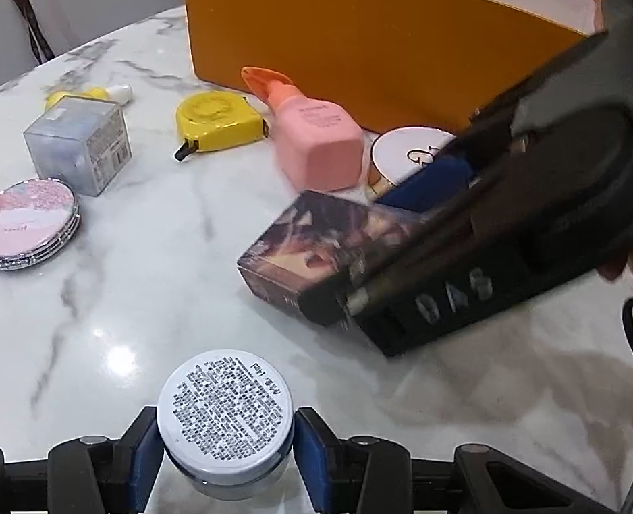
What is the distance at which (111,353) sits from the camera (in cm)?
21.2

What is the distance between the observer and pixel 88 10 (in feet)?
3.886

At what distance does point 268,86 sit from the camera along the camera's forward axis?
33.2 centimetres

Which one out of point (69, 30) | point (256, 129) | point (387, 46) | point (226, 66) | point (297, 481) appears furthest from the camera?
point (69, 30)

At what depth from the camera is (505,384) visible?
0.213 m

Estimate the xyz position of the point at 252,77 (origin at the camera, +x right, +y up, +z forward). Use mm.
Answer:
(-40, 121, 322)

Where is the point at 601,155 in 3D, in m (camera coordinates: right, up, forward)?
(0.060, 0.022, 0.091)

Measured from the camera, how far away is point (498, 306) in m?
0.113

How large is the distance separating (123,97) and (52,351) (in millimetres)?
221

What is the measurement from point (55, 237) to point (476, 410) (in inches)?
8.96

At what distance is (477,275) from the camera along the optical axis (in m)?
0.110

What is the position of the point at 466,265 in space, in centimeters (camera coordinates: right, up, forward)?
(3.4, -0.1, 10.9)

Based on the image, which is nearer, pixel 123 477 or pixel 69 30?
pixel 123 477

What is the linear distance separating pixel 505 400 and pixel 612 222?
0.136m

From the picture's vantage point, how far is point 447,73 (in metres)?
0.284

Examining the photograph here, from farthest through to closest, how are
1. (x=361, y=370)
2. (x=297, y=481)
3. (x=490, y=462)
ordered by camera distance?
(x=361, y=370) → (x=297, y=481) → (x=490, y=462)

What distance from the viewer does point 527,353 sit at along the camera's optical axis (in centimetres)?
22.5

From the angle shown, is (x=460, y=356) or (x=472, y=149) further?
(x=460, y=356)

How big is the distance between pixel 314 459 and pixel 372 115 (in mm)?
265

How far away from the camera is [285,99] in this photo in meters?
0.305

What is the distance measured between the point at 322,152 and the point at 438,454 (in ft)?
0.535

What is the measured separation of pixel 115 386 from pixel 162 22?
1.390 feet
